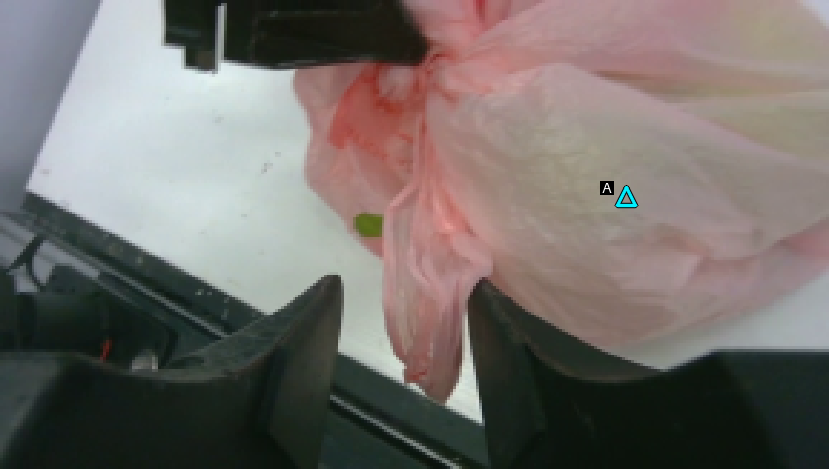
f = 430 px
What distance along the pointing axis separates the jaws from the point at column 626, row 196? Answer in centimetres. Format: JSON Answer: {"answer_cm": 1.5}
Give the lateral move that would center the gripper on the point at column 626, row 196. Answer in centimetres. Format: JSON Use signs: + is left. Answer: {"left_cm": -7.2}
